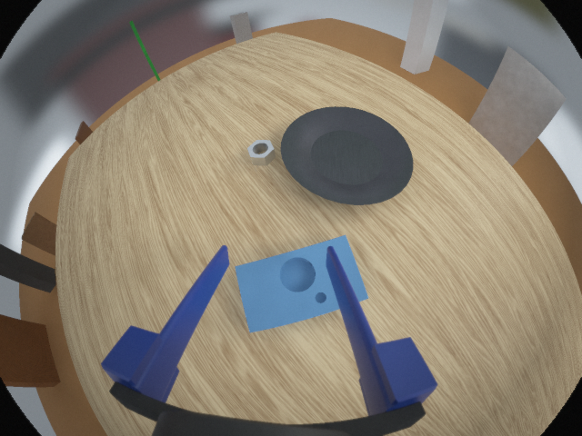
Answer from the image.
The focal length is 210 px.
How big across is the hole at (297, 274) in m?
0.03m

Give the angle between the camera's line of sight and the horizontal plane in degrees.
65°

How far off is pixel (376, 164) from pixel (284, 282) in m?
0.19m

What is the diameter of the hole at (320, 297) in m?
0.01m

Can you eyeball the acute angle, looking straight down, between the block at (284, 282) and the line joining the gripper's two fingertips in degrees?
15°

